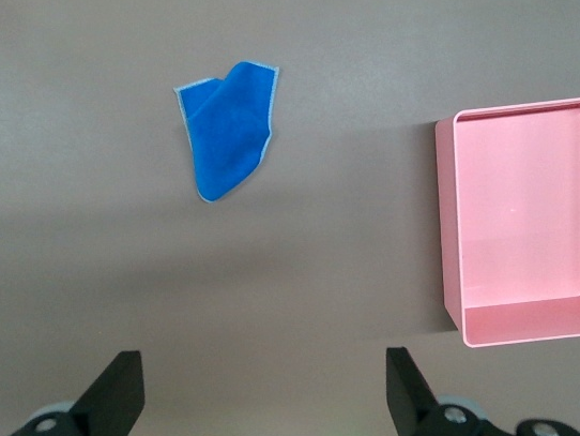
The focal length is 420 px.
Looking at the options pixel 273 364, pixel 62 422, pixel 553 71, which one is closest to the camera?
pixel 62 422

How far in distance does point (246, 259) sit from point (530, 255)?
0.450m

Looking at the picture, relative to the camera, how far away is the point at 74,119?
0.625 metres

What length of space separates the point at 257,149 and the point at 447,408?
1.785ft

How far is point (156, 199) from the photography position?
648 mm

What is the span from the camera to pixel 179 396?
0.716m

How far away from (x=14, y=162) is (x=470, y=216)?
0.716 meters

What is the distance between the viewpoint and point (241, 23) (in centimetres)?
59.1

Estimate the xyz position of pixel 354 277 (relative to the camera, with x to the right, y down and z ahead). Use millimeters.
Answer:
(104, 95, 665)

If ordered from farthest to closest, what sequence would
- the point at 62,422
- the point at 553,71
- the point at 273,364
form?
the point at 273,364 > the point at 553,71 > the point at 62,422

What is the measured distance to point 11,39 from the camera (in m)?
0.603

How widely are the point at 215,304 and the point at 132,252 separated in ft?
0.518

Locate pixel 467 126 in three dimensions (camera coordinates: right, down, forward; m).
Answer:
(0.266, -0.137, 0.613)

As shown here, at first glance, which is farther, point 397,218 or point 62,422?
point 397,218

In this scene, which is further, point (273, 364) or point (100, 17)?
point (273, 364)

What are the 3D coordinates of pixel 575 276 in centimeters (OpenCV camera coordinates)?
(45.7, 9.4, 65.6)

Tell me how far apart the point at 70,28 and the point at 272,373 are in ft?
2.045

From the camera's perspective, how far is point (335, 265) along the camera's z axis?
661 millimetres

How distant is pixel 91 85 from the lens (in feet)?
2.015

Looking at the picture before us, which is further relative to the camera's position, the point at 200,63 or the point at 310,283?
the point at 310,283

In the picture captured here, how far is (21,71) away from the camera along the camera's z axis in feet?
2.009

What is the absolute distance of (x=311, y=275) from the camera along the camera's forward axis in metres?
0.666

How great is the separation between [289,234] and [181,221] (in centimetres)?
17.1
